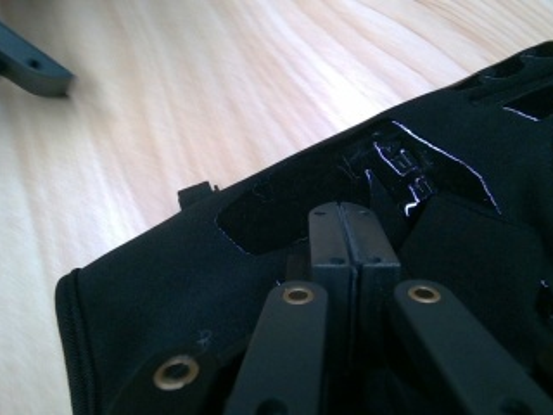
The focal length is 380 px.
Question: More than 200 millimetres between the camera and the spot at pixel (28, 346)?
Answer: No.

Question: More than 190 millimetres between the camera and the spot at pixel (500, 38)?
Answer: No.

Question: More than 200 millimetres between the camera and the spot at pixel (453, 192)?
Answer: No.

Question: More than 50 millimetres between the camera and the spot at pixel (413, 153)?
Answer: Yes.

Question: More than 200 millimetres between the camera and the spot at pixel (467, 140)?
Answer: No.

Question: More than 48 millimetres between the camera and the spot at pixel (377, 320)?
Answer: Yes.

